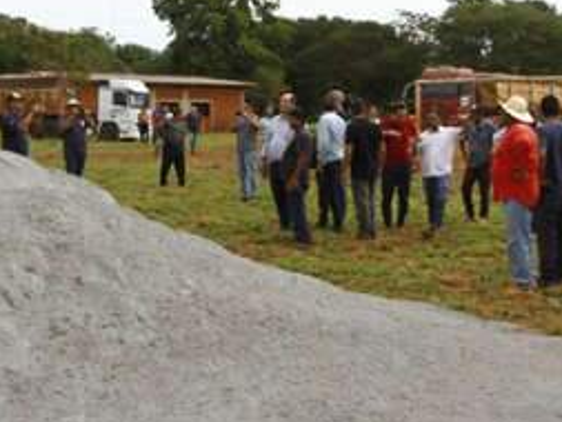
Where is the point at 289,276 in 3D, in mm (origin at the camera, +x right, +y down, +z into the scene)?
(59, 461, 9176)

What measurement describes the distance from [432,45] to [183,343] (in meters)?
72.3

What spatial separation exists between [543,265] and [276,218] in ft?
18.7

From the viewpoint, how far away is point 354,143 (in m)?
15.0

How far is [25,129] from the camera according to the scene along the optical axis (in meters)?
16.1

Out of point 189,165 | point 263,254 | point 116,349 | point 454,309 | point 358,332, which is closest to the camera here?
point 116,349

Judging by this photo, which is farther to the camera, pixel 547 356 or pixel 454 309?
pixel 454 309

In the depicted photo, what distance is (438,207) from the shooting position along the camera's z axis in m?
15.6

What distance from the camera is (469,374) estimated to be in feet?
24.5

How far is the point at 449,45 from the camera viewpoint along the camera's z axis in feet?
251

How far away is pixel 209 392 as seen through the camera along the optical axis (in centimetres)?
625

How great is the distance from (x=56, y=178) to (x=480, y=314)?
3.66 m

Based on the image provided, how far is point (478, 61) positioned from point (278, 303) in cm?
6930

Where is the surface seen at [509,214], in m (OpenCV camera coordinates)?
(2.01, 0.02, 11.63)

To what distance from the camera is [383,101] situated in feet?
252

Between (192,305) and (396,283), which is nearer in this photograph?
(192,305)

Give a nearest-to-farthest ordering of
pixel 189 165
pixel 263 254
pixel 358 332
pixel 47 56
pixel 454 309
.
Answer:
pixel 358 332 < pixel 454 309 < pixel 263 254 < pixel 189 165 < pixel 47 56

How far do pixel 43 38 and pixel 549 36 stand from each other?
28.5m

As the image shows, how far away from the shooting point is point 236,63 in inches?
2994

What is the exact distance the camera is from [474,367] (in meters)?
7.64

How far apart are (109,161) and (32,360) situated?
25739 millimetres

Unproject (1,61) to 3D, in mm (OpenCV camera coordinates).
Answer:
(-14992, -8028, 68009)
